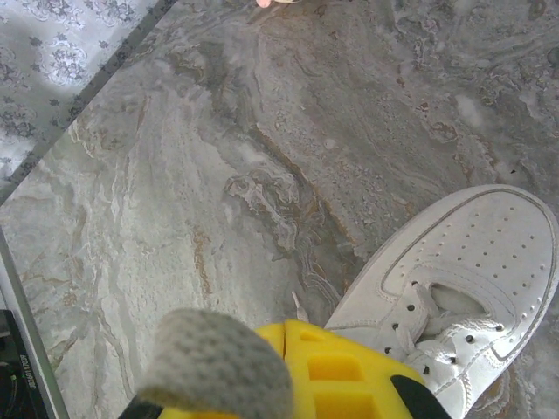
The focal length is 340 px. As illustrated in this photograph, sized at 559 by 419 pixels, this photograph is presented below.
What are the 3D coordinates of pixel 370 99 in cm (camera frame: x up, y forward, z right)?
(10.1, 30.9, 8.2)

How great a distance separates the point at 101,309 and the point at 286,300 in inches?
8.33

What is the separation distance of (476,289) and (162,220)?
0.979 feet

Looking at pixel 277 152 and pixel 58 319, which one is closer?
pixel 277 152

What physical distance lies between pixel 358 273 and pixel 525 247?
0.114 m

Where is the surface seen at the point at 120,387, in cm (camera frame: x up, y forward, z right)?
(-16.6, 31.6, -15.0)

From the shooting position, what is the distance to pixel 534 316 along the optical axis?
167 millimetres

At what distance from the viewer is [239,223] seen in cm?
32.3

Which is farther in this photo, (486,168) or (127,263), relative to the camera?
(127,263)

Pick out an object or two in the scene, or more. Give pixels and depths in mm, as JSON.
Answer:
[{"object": "white sneaker", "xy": [472, 279], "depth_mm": 174}]

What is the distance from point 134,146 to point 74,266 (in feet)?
0.523

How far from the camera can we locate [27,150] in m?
0.531

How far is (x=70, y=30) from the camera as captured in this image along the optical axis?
478mm

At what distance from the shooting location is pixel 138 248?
1.196ft

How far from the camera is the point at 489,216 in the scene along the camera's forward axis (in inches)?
7.52

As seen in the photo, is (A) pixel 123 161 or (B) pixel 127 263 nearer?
(B) pixel 127 263

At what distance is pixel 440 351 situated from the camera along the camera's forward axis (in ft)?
0.521

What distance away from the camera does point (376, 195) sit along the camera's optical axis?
278 millimetres
